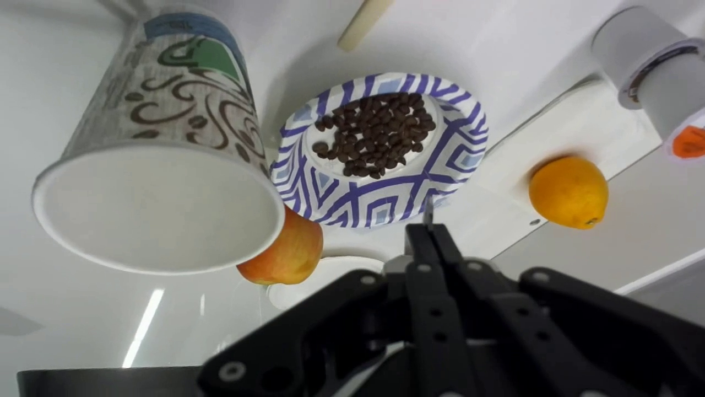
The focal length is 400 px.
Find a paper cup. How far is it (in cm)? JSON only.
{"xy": [157, 202], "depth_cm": 18.4}
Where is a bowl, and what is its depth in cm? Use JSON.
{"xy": [346, 202], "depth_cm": 31.7}
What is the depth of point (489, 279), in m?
0.119
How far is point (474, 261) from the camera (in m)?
0.129
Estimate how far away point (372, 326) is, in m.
0.122
